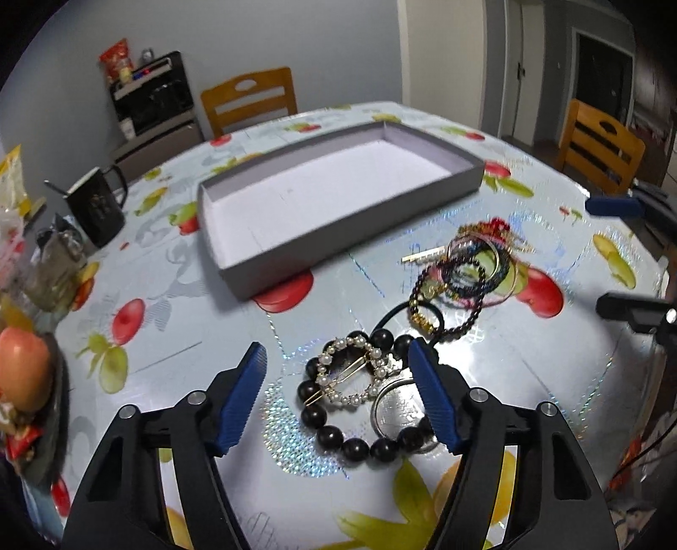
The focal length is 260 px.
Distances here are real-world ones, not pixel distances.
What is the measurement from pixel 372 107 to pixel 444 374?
0.679 metres

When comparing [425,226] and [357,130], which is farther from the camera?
[357,130]

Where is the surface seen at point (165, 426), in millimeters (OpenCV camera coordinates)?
(-56, 47, 61)

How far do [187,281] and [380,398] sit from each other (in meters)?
0.198

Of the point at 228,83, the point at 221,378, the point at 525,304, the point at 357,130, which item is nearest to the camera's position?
the point at 221,378

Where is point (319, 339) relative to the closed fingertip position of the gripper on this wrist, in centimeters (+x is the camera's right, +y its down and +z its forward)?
(-1.3, 0.5, 3.9)

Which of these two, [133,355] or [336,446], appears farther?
[133,355]

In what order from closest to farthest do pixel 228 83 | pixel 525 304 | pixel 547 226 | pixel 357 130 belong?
pixel 525 304, pixel 547 226, pixel 357 130, pixel 228 83

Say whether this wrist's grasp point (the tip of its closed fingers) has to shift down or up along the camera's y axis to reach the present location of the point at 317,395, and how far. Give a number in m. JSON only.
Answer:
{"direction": "down", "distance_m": 0.029}

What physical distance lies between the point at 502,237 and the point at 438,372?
0.612 feet

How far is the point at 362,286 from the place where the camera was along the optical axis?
0.195 meters

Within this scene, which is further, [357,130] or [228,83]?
[228,83]

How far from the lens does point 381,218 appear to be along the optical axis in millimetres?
213

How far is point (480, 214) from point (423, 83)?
1873 millimetres

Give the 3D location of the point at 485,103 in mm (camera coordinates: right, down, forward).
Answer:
(1308, -1574, 1657)

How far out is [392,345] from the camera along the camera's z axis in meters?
0.154

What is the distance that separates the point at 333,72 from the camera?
1150 mm

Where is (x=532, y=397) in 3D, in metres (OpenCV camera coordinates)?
(0.123, 0.075, 0.119)

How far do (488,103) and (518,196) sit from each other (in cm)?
235.4

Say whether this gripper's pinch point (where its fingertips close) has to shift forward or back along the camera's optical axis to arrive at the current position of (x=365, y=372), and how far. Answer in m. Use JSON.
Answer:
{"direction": "forward", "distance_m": 0.020}

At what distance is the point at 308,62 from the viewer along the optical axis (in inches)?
41.46

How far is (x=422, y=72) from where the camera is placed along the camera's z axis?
1.355 metres

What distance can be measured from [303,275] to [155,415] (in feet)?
0.513

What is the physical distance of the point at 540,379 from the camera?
12.6 cm

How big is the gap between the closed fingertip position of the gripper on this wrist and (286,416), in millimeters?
55

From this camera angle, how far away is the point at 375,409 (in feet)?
0.441

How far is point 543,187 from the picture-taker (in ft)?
0.899
